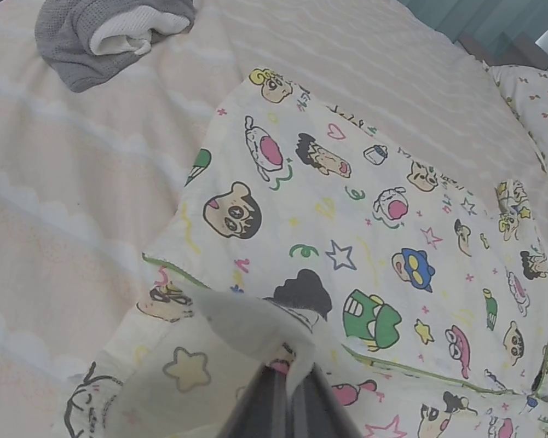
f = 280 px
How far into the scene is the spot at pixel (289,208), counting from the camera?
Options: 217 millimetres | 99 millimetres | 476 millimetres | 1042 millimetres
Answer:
217 millimetres
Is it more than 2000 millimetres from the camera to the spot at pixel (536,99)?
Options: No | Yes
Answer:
No
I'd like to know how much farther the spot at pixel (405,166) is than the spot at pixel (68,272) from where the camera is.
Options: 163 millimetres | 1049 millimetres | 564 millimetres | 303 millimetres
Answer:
163 millimetres
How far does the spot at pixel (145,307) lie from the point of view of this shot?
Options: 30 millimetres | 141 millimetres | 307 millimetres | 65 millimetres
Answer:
141 millimetres
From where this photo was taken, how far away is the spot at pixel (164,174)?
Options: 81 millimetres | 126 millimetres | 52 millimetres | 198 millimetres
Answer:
198 millimetres
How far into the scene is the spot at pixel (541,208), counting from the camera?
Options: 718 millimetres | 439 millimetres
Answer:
439 millimetres
